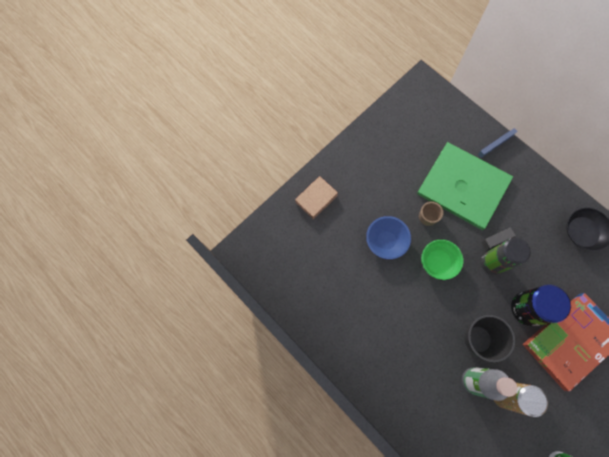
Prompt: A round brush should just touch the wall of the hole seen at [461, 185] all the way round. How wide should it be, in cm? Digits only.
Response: 3.0

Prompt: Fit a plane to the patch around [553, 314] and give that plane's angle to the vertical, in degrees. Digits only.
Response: 89

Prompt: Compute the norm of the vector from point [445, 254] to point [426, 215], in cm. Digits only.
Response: 9.9

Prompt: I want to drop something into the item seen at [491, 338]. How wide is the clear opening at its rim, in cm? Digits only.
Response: 8.4

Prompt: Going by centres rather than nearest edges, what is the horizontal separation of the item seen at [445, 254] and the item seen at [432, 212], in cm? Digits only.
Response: 10.9

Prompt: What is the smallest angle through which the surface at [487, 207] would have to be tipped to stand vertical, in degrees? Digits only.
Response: 90

